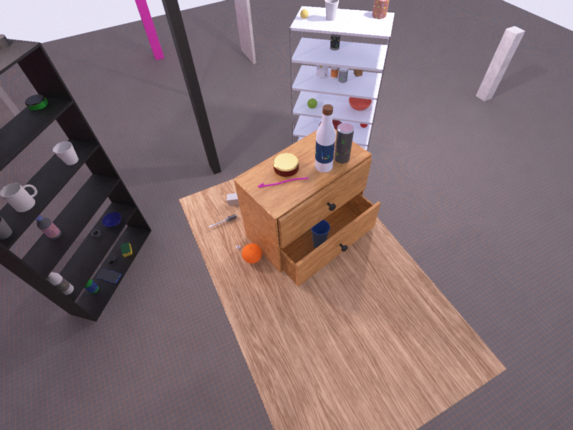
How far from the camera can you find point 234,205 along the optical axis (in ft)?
4.94

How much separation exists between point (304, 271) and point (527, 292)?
1681mm

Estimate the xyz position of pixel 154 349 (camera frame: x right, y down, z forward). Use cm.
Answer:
(-74.9, 76.1, 195.7)

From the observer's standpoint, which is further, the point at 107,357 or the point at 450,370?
the point at 107,357

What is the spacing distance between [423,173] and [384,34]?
1.14 m

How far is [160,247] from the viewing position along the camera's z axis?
237.7 cm

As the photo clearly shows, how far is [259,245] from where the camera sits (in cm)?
131.9

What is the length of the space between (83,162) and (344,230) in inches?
54.38

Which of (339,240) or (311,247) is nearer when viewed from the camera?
(339,240)

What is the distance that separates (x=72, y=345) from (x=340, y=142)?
192.5 cm

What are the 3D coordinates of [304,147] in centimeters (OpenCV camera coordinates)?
(6.5, -24.0, 122.6)

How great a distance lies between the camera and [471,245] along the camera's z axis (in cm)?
230.6

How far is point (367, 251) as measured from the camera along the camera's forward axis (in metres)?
1.34

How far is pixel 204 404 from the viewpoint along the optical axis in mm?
1778

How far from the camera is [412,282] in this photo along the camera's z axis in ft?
4.12

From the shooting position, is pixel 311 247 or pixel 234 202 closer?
pixel 311 247

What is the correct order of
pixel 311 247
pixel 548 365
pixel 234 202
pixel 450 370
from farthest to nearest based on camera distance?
pixel 548 365 → pixel 234 202 → pixel 311 247 → pixel 450 370

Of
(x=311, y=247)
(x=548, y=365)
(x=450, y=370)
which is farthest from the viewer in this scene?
(x=548, y=365)

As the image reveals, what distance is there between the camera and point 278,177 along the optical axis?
1.14 m

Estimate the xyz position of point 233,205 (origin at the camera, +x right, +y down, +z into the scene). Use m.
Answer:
(-0.230, -0.042, 1.507)

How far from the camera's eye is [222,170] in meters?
2.82

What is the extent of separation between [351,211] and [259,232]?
0.44 meters

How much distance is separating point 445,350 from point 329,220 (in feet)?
2.03
